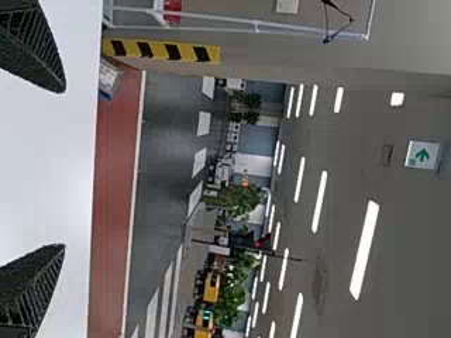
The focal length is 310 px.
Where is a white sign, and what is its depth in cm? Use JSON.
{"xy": [422, 155], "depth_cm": 255.5}
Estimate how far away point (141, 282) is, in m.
3.91
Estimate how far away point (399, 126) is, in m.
3.36
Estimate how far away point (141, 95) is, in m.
3.06
